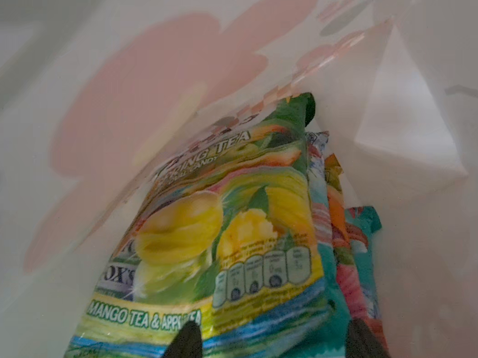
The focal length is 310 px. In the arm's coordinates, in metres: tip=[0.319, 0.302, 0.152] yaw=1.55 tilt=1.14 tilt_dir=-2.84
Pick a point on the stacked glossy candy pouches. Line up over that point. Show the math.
Stacked glossy candy pouches: pixel (217, 239)
Going straight down, the gripper lands at: (296, 339)
Error right in the image ~ -0.038 m
Error up in the image ~ 0.039 m
Image right, in the arm's axes = (cos(yaw), sin(yaw)) = (cos(1.55), sin(1.55)) = (0.021, 1.000)
Image up, in the arm's axes = (-sin(yaw), cos(yaw)) = (-1.000, 0.021)
Move = error right * image right + error up * image up = -0.038 * (0.021, 1.000) + 0.039 * (-1.000, 0.021) = (-0.040, -0.037) m
Target = tip + move = (0.319, 0.302) + (-0.040, -0.037) = (0.279, 0.265) m
Distance to move = sqrt((-0.040)**2 + (-0.037)**2) = 0.054 m
Already lined up (within 0.02 m)? 0.054 >= 0.02, so no
